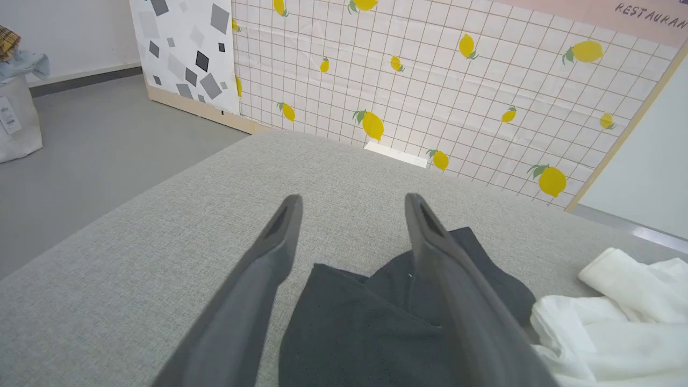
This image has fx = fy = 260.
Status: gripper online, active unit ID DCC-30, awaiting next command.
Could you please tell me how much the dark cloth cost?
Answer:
Can't tell from the photo.
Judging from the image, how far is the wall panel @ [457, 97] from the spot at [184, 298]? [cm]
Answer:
85.0 cm
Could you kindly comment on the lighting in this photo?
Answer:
The scene is brightly and fairly evenly lit.
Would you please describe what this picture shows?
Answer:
A gripper's two dark fingers reach over a grey textured surface with a dark cloth and a white cloth on it, in front of a white grid-patterned panel decorated with yellow lemons.
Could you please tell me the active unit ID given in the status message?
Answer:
The active unit ID is DCC-30.
